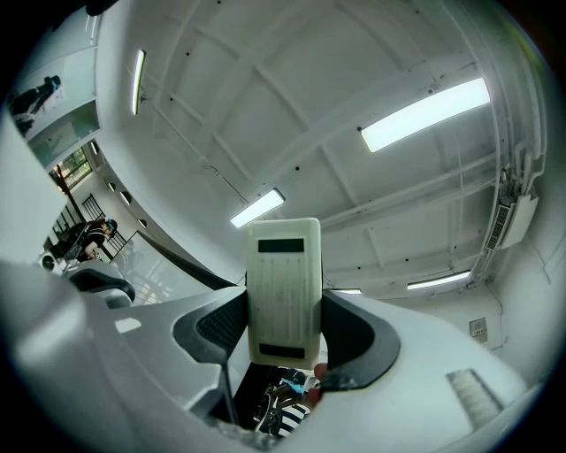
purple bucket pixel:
not in this picture
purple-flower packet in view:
no
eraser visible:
yes
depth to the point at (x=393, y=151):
1.31 m
